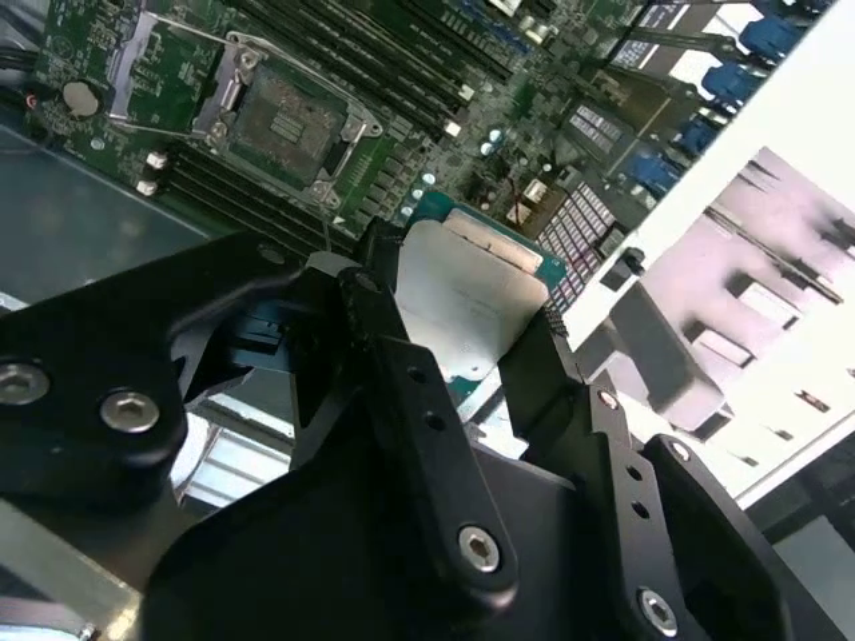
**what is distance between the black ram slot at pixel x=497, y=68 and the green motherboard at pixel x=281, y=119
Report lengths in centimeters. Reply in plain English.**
The distance separating the black ram slot at pixel x=497, y=68 and the green motherboard at pixel x=281, y=119 is roughly 13.5 centimetres.

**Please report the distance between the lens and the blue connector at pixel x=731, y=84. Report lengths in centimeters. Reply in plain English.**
Looking through the camera, the blue connector at pixel x=731, y=84 is about 19.4 centimetres away.

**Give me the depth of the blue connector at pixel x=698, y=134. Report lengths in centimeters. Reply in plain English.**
The depth of the blue connector at pixel x=698, y=134 is 20.2 centimetres.

